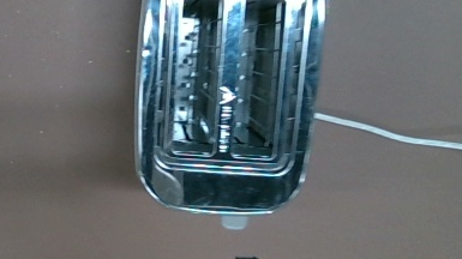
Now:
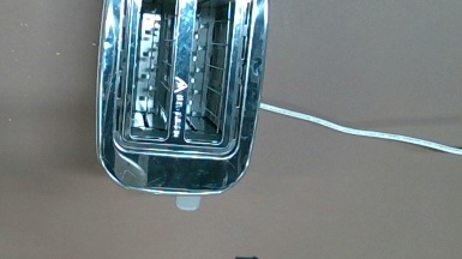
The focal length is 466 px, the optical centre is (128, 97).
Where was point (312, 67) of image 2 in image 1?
[365, 71]
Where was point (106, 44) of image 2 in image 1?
[145, 53]
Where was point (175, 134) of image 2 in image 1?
[222, 150]
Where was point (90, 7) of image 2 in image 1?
[124, 12]
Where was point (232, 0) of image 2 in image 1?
[282, 1]
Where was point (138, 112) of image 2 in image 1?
[177, 123]
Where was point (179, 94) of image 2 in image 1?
[226, 105]
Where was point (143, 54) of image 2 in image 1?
[182, 61]
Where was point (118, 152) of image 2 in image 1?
[159, 169]
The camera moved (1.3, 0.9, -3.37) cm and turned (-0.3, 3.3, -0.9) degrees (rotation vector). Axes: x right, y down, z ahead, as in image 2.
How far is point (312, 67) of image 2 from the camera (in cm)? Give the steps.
Same point in image 1: (365, 71)
Lens distortion: small
Corrected for the turn = (365, 71) rotated by (0.3, -3.3, 0.9) degrees = (333, 73)
Disparity in x = 333 - 312 = 21 px
Pixels from centre = 333 - 128 = 205 px
Depth = (focal length * move right - pixels from centre * move ahead) / disparity = (466 * 1.3 - 205 * (-3.37)) / 21 = (605.8 - (-690.85)) / 21 = 1296.65 / 21 = 61.7 cm
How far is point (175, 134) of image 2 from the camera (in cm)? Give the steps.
Same point in image 1: (222, 150)
Lens distortion: small
Corrected for the turn = (222, 150) rotated by (0.3, -3.3, 0.9) degrees = (194, 148)
Disparity in x = 194 - 175 = 19 px
Pixels from centre = 194 - 128 = 66 px
Depth = (focal length * move right - pixels from centre * move ahead) / disparity = (466 * 1.3 - 66 * (-3.37)) / 19 = (605.8 - (-222.42)) / 19 = 828.22 / 19 = 43.6 cm
